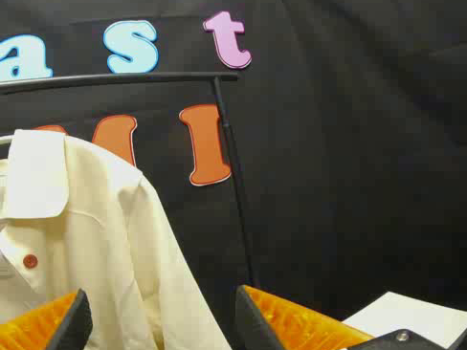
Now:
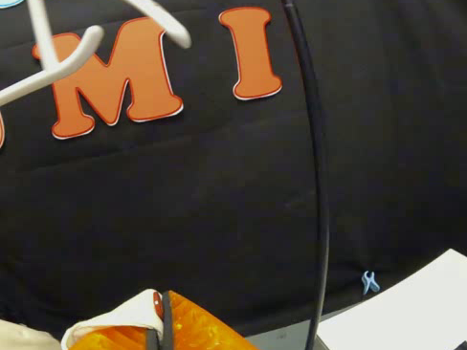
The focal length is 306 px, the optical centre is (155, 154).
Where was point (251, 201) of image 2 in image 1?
[205, 268]
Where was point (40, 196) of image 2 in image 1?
hidden
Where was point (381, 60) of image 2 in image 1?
[321, 140]
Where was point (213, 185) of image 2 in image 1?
hidden
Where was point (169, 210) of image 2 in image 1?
hidden
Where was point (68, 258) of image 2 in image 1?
hidden
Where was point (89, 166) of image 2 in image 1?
hidden
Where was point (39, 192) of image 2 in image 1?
hidden
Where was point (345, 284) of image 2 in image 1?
hidden
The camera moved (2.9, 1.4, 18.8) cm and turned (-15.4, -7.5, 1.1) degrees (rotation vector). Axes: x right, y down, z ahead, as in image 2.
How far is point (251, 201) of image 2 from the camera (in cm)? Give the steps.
Same point in image 1: (205, 268)
Lens distortion: too large to triangulate
Depth ~ 99.5 cm
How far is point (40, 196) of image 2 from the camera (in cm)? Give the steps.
Same point in image 1: hidden, so can't triangulate
Depth ~ 92.6 cm
